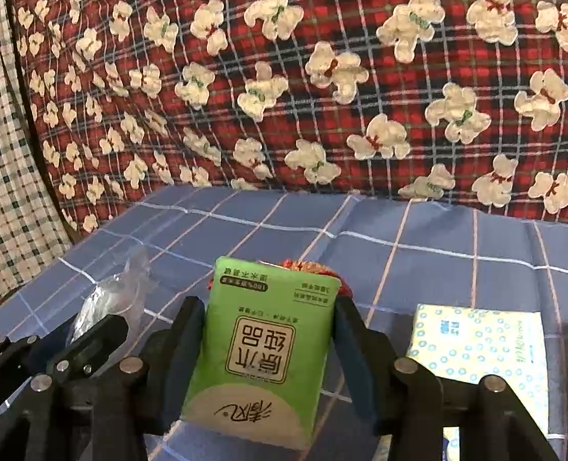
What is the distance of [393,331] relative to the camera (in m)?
0.23

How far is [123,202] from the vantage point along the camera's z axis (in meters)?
0.71

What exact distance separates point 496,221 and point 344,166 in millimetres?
210

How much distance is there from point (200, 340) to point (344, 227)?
0.28 m

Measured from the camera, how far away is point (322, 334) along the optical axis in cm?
11.0

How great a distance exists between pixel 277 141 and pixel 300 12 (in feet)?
0.58

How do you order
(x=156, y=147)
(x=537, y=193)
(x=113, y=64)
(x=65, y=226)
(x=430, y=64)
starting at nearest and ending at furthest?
(x=430, y=64), (x=537, y=193), (x=113, y=64), (x=156, y=147), (x=65, y=226)

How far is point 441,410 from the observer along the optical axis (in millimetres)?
59

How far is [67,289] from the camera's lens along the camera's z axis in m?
0.34

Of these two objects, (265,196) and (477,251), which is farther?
(265,196)

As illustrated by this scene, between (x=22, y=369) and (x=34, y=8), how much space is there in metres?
0.83

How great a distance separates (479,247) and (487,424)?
293mm

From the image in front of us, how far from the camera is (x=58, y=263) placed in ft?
1.29

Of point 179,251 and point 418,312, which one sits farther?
point 179,251

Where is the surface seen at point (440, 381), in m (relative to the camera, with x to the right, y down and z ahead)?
(0.042, 0.040, 0.069)

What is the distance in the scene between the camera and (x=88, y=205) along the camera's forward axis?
2.476 ft

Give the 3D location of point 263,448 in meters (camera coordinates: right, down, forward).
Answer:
(-0.011, 0.140, 0.168)

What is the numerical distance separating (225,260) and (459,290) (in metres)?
0.23

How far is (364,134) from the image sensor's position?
35.8 centimetres

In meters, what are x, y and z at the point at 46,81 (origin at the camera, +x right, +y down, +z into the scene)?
(-0.615, -0.387, 0.581)

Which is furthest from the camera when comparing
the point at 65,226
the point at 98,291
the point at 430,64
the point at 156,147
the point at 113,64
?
the point at 65,226

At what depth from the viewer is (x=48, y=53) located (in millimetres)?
542
